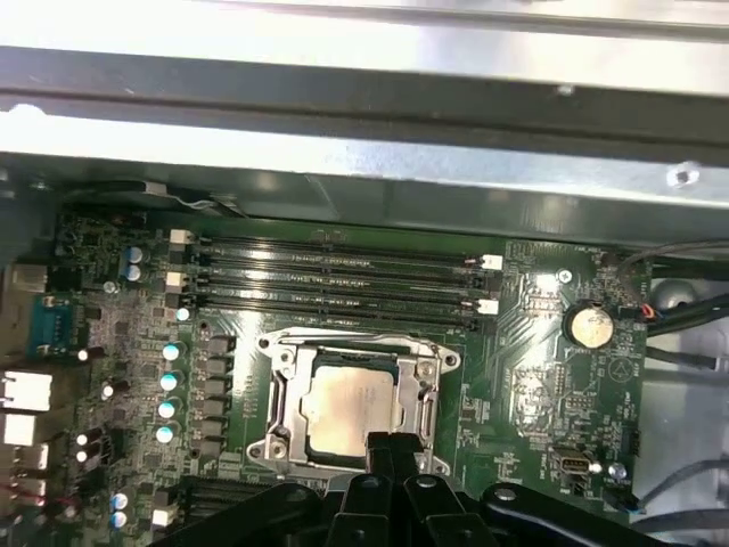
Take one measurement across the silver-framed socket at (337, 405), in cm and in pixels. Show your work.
Real size ≈ 8.4 cm
Endpoints: (269, 400), (436, 413)
Apparent size = √((436 − 269)² + (413 − 400)²) = 168 px
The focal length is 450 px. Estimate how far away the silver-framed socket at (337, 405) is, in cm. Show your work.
Depth = focal length × real size ÷ apparent size = 450 × 8.4 ÷ 168 = 22.5 cm
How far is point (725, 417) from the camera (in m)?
0.238
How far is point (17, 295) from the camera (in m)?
0.214
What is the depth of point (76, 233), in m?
0.236
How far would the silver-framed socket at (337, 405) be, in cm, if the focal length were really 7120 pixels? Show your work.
Depth = focal length × real size ÷ apparent size = 7120 × 8.4 ÷ 168 = 356.0 cm
